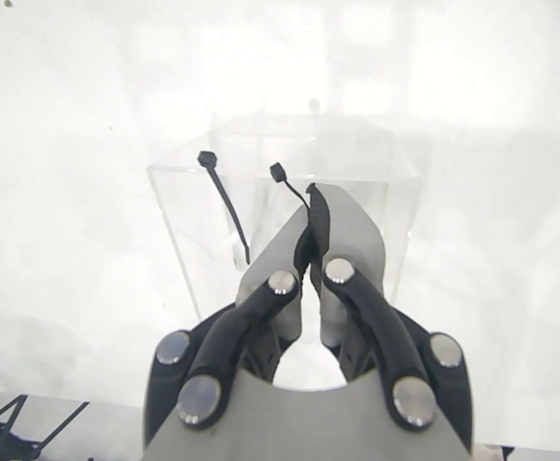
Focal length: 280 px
I need to know which of the point at 280,15 and the point at 475,210 is farther from the camera.
A. the point at 475,210
B. the point at 280,15
Answer:
A. the point at 475,210
I need to know which of the point at 212,193 and the point at 49,210 is farther from the camera.
A. the point at 212,193
B. the point at 49,210
Answer:
B. the point at 49,210
I need to know which of the point at 39,95 and the point at 12,10 is farther from the camera.
A. the point at 12,10
B. the point at 39,95
Answer:
B. the point at 39,95
